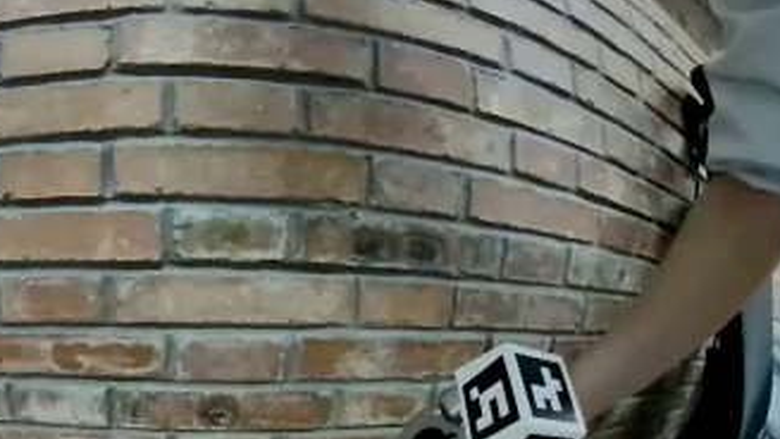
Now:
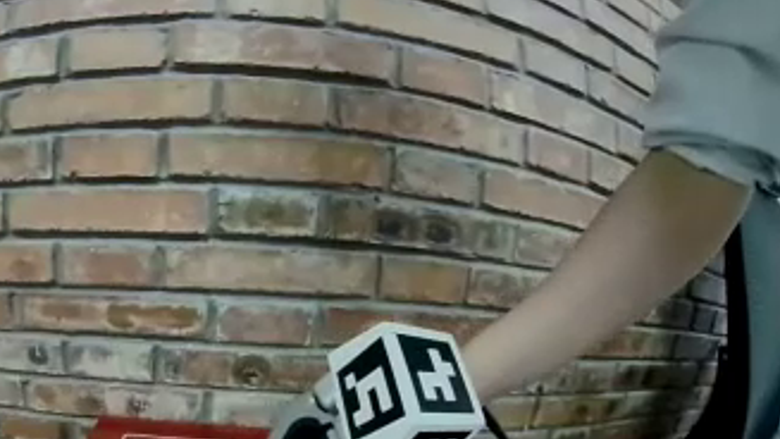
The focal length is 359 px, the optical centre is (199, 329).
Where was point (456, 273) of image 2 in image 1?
[442, 293]
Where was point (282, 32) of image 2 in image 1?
[242, 27]
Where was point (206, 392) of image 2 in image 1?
[169, 436]
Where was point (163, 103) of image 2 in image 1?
[107, 111]
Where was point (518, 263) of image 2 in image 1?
[507, 279]
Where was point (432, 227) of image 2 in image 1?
[415, 245]
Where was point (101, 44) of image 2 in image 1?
[36, 46]
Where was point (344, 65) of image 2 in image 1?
[314, 64]
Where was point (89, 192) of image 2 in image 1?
[25, 216]
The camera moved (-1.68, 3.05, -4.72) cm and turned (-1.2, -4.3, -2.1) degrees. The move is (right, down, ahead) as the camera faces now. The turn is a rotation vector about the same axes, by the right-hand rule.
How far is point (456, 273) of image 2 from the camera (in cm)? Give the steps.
Same point in image 1: (442, 293)
Lens distortion: too large to triangulate
Depth: about 36.7 cm
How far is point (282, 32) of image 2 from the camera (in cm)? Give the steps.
Same point in image 1: (242, 27)
Lens distortion: too large to triangulate
Depth: about 30.7 cm
